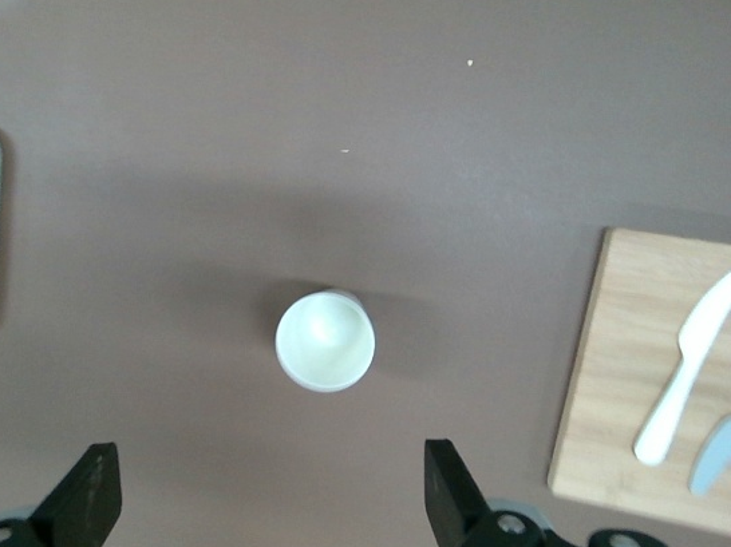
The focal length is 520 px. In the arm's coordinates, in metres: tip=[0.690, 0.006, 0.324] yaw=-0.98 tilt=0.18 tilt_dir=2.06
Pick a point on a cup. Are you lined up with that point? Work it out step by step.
Cup: at (324, 333)
Going straight down, the gripper lands at: (347, 301)
Offset right in the image ≈ -0.019 m
Offset up in the image ≈ -0.028 m
Image right, in the arm's axes = (cos(yaw), sin(yaw)) = (cos(-0.98), sin(-0.98)) = (0.557, -0.830)
Image up, in the arm's axes = (-sin(yaw), cos(yaw)) = (0.830, 0.557)
Move = offset right * image right + offset up * image up = -0.019 * (0.557, -0.830) + (-0.028) * (0.830, 0.557) = (-0.034, 0.000) m
Goal = tip + move = (0.690, 0.006) + (-0.034, 0.000) = (0.656, 0.006) m
Distance to move = sqrt((-0.034)^2 + 0.000^2) = 0.034 m
Lined up (within 0.02 m)? 0.034 >= 0.02, so no
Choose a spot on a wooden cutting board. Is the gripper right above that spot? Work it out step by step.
Wooden cutting board: at (652, 278)
Going straight down, the gripper lands at: (347, 301)
Offset right in the image ≈ 0.247 m
Offset up in the image ≈ 0.017 m
Image right, in the arm's axes = (cos(yaw), sin(yaw)) = (cos(-0.98), sin(-0.98)) = (0.557, -0.830)
Image up, in the arm's axes = (-sin(yaw), cos(yaw)) = (0.830, 0.557)
Move = offset right * image right + offset up * image up = 0.247 * (0.557, -0.830) + 0.017 * (0.830, 0.557) = (0.152, -0.196) m
Goal = tip + move = (0.690, 0.006) + (0.152, -0.196) = (0.842, -0.190) m
Distance to move = sqrt(0.152^2 + (-0.196)^2) = 0.248 m
Lined up (within 0.02 m)? 0.248 >= 0.02, so no
